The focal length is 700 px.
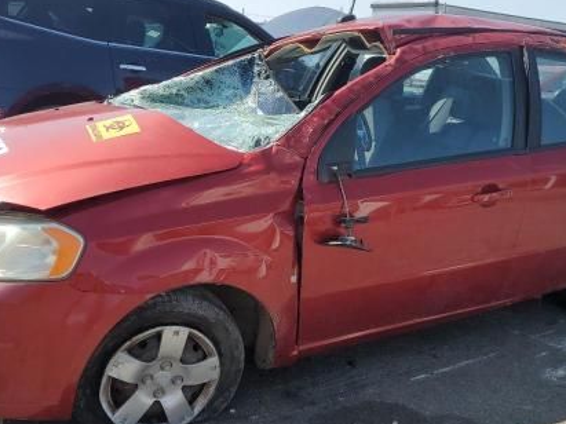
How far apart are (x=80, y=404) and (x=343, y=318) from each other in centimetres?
116

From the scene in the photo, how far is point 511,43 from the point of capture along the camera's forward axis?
3.59 m

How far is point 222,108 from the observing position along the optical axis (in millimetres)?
3417

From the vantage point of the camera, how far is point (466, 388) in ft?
10.9

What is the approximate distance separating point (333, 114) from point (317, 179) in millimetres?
299

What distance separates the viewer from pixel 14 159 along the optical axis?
109 inches

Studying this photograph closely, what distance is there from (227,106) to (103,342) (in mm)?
1386

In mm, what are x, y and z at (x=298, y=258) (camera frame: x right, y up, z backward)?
(62, -189, -2866)

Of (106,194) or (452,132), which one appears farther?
(452,132)

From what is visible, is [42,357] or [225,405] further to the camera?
[225,405]

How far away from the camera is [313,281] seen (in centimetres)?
292

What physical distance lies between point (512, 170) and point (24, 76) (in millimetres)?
3608

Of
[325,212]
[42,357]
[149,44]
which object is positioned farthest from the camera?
[149,44]

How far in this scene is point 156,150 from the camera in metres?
2.76

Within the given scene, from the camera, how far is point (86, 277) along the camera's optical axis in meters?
2.40

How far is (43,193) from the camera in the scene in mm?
2454

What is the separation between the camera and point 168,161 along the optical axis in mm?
2690

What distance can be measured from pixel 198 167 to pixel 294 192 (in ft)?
1.31

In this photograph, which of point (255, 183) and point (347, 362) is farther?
point (347, 362)

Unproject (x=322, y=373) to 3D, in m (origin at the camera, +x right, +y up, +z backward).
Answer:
(0.19, -0.78, -3.39)

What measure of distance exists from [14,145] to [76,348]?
0.98m

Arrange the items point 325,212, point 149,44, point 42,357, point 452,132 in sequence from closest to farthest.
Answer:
1. point 42,357
2. point 325,212
3. point 452,132
4. point 149,44

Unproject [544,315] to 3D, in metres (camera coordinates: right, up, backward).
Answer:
(1.63, -0.65, -4.35)
